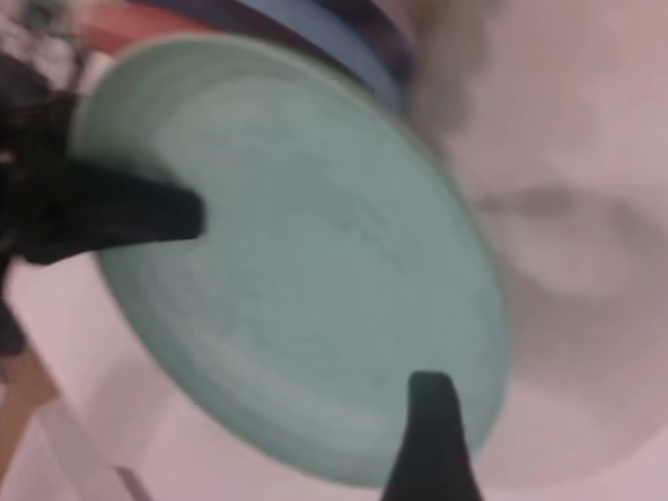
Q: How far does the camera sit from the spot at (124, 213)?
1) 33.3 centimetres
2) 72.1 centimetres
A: 1
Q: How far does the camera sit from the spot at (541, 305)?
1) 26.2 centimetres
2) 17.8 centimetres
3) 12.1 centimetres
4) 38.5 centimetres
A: 4
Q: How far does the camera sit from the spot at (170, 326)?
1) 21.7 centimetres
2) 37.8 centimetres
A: 2
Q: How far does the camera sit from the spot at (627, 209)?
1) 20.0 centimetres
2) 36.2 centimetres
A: 2
